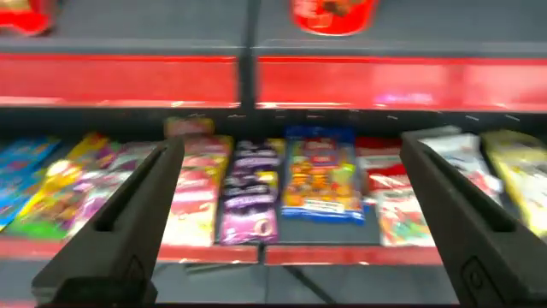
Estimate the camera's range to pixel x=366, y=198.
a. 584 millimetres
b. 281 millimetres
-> a.
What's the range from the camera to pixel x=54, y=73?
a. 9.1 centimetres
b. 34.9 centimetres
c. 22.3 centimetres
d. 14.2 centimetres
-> c.
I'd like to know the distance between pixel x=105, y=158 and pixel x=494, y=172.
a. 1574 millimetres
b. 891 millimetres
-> b.
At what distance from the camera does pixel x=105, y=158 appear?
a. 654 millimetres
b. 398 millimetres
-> a.
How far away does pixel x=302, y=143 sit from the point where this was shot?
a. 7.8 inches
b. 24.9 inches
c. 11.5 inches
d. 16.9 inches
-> b.
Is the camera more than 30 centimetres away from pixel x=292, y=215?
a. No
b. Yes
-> b.
